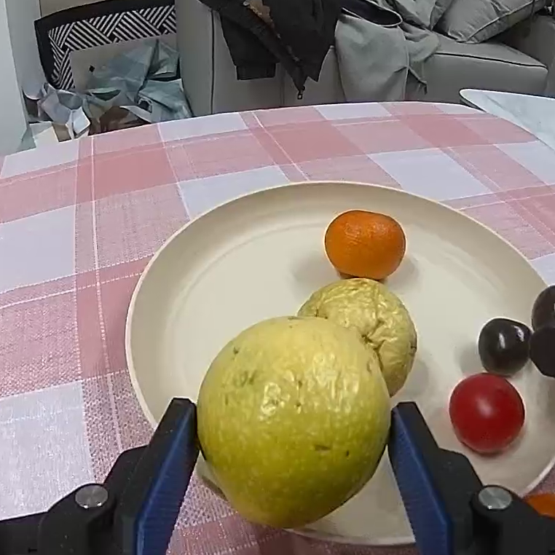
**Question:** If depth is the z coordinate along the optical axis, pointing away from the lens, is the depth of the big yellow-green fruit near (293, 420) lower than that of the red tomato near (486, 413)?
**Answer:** Yes.

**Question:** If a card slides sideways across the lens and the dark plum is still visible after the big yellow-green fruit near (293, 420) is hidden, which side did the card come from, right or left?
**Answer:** Left.

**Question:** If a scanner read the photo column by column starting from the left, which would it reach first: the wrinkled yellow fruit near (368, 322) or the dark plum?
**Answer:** The wrinkled yellow fruit.

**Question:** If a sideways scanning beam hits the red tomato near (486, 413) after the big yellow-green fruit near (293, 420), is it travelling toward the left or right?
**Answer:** Right.

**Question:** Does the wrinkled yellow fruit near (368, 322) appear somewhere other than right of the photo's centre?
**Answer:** No.

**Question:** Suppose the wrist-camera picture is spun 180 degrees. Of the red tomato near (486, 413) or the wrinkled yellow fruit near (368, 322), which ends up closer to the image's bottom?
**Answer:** The wrinkled yellow fruit.

